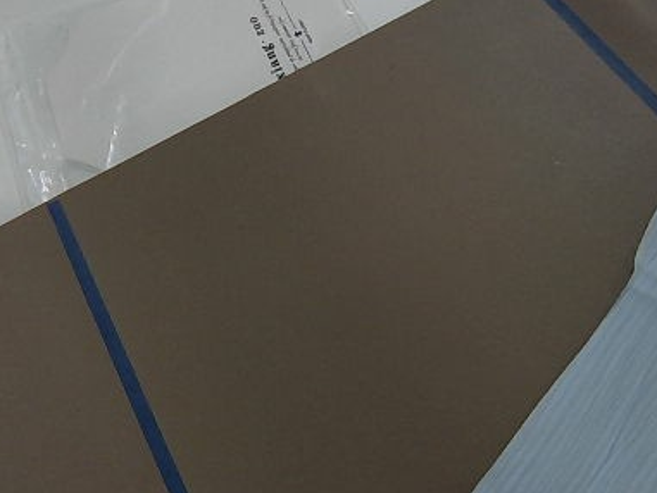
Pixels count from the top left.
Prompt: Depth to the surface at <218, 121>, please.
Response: 603mm.

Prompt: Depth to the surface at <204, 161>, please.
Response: 589mm.

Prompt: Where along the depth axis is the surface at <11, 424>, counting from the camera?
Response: 519mm.

